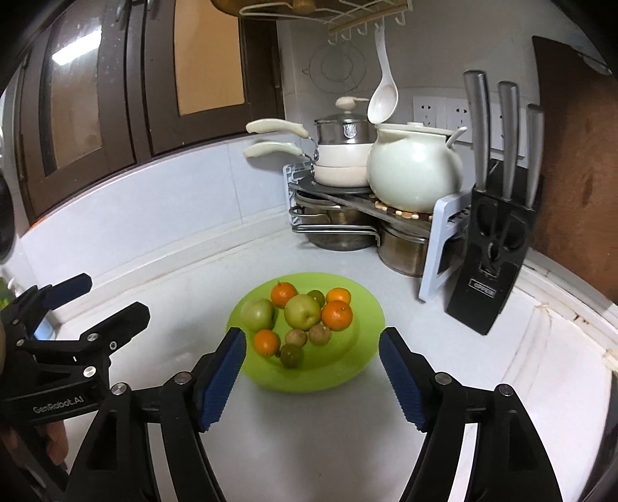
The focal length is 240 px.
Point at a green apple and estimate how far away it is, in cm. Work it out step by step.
Location: (301, 311)
Endpoints: (287, 322), (317, 302)
Apparent size = sqrt((317 - 287)^2 + (322 - 302)^2) = 36 px
Actual size: about 4.9 cm
Distance = focal length * actual size / apparent size = 240 * 4.9 / 36 = 32.7 cm
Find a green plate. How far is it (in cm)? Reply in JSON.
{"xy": [329, 365], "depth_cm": 26.6}
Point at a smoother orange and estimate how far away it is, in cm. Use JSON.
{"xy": [282, 292], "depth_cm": 34.6}
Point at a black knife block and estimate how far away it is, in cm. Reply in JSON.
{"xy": [501, 225], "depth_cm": 19.7}
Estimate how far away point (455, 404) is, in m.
0.06
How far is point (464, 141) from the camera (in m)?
0.35
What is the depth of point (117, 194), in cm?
35.8
